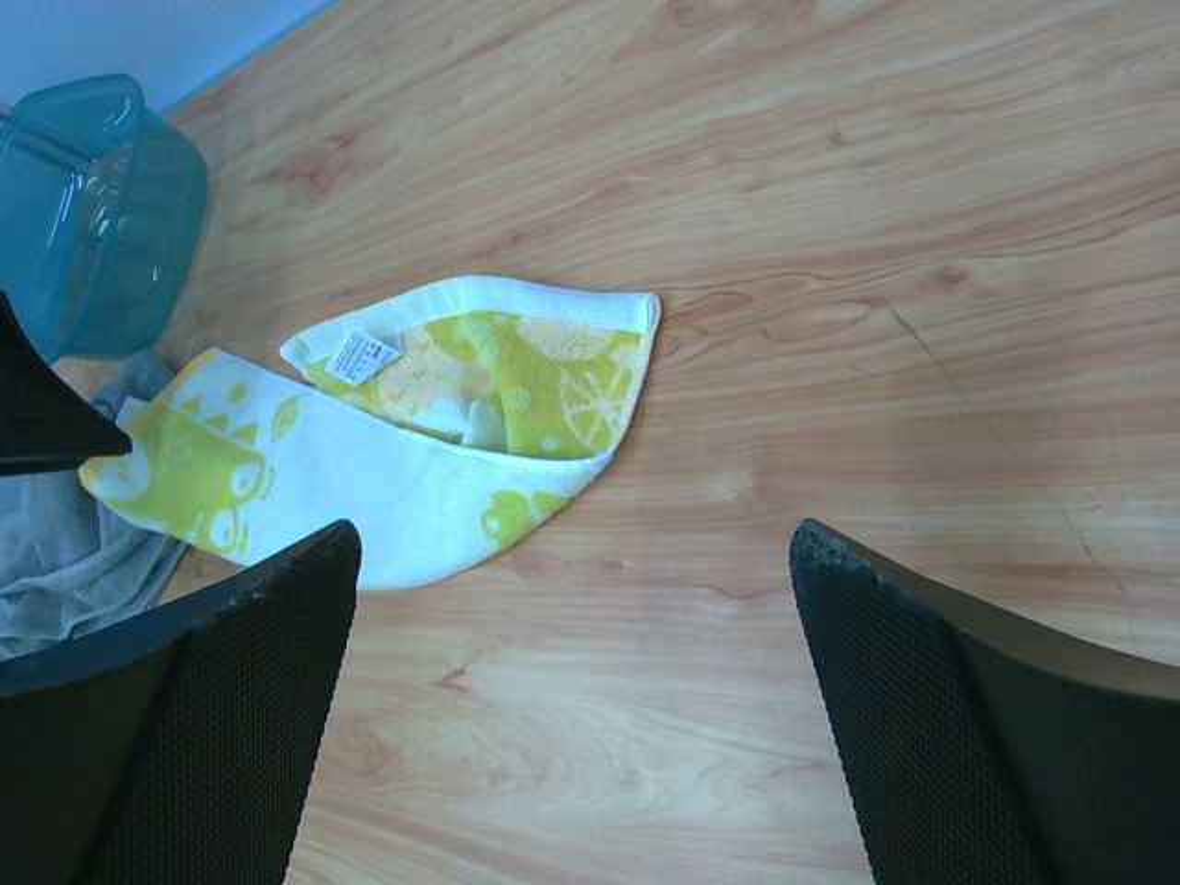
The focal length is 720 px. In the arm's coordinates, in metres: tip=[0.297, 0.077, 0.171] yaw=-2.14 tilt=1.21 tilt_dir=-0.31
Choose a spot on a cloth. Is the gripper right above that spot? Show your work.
Cloth: at (469, 441)
Going straight down, the gripper lands at: (806, 581)
Gap right in the image ≈ -0.159 m
Gap up in the image ≈ 0.075 m
Image right, in the arm's axes = (cos(yaw), sin(yaw)) = (cos(-2.14), sin(-2.14)) = (-0.539, -0.842)
Image up, in the arm's axes = (-sin(yaw), cos(yaw)) = (0.842, -0.539)
Move = gap right × image right + gap up × image up = -0.159 × (-0.539, -0.842) + 0.075 × (0.842, -0.539) = (0.149, 0.093) m
Target = tip + move = (0.297, 0.077) + (0.149, 0.093) = (0.446, 0.170) m
Distance to move = √(0.149² + 0.093²) = 0.176 m
Lined up (within 0.02 m)? 0.176 ≥ 0.02, so no
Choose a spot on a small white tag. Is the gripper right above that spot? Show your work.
Small white tag: at (362, 354)
Going straight down, the gripper lands at: (806, 581)
Gap right in the image ≈ -0.224 m
Gap up in the image ≈ 0.130 m
Image right, in the arm's axes = (cos(yaw), sin(yaw)) = (cos(-2.14), sin(-2.14)) = (-0.539, -0.842)
Image up, in the arm's axes = (-sin(yaw), cos(yaw)) = (0.842, -0.539)
Move = gap right × image right + gap up × image up = -0.224 × (-0.539, -0.842) + 0.130 × (0.842, -0.539) = (0.230, 0.119) m
Target = tip + move = (0.297, 0.077) + (0.230, 0.119) = (0.527, 0.196) m
Distance to move = √(0.230² + 0.119²) = 0.259 m
Lined up (within 0.02 m)? 0.259 ≥ 0.02, so no
